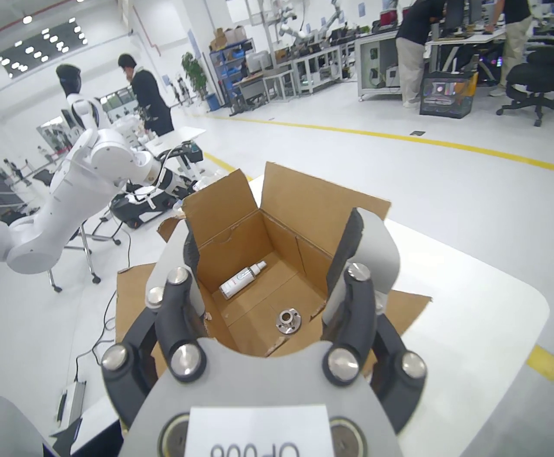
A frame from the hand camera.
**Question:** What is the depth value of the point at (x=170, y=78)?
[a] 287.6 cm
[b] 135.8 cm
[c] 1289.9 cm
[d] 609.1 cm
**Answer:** d

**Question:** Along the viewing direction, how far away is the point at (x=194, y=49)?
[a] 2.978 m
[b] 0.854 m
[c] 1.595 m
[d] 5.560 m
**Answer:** d

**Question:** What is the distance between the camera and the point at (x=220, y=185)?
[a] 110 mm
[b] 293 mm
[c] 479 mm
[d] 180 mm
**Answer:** c

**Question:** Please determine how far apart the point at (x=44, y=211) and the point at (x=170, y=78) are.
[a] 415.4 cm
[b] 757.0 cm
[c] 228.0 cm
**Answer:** b

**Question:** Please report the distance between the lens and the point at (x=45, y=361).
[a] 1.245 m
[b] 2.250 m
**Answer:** a

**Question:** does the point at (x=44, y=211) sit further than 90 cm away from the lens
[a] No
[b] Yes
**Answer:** a

